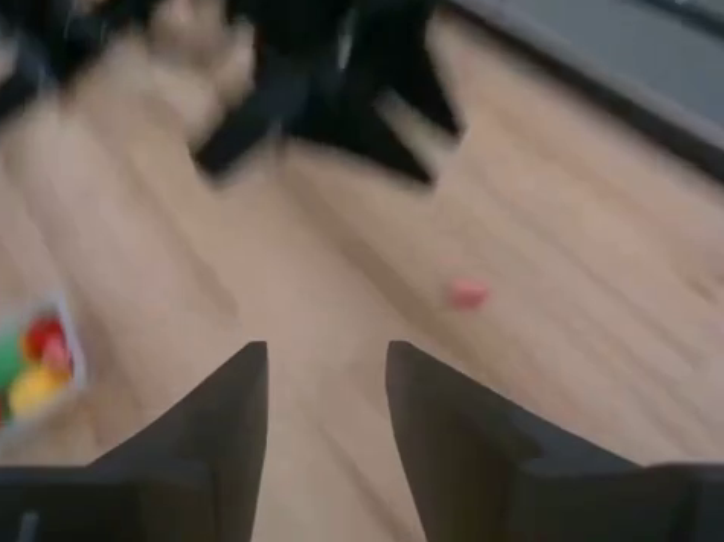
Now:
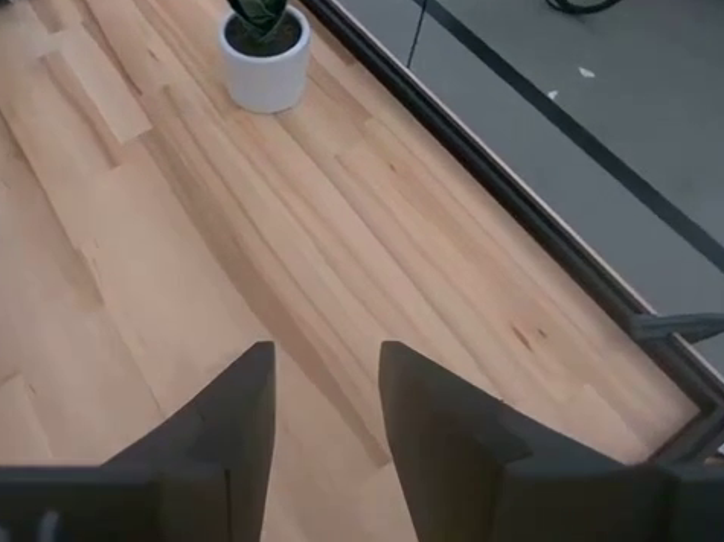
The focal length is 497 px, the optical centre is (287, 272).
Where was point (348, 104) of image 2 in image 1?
[449, 70]
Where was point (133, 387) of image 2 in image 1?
[279, 390]
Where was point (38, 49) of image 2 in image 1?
[144, 90]
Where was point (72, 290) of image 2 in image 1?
[209, 305]
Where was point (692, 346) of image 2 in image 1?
out of view
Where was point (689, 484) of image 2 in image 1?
on the gripper
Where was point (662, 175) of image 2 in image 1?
out of view
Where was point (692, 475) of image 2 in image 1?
on the gripper
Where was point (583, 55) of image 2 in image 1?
out of view
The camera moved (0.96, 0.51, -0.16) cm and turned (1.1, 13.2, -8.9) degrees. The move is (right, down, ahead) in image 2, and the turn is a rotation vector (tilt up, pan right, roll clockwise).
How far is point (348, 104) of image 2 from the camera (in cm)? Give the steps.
Same point in image 1: (449, 70)
Lens distortion: small
Corrected for the turn = (449, 70) rotated by (-1.1, -13.2, 8.9) degrees = (355, 108)
Disparity in x = 355 - 348 = 7 px, too small to triangulate
Depth by eye ≈ 57.1 cm
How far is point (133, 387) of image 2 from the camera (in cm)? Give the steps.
Same point in image 1: (279, 390)
Lens distortion: small
Corrected for the turn = (279, 390) rotated by (-1.1, -13.2, 8.9) degrees = (142, 393)
Disparity in x = 142 - 133 = 9 px, too small to triangulate
Depth by eye ≈ 43.0 cm
